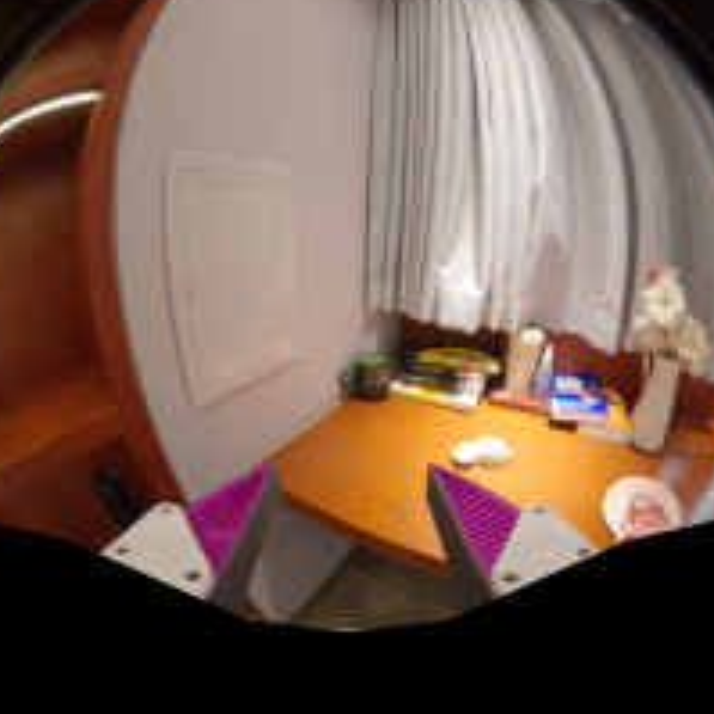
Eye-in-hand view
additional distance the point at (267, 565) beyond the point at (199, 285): 26.4 cm
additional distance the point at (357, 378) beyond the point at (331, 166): 18.8 cm
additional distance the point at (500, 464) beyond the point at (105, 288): 24.5 cm
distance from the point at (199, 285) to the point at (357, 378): 43.9 cm
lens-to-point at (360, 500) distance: 45.4 cm
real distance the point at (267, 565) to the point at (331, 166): 92.5 cm
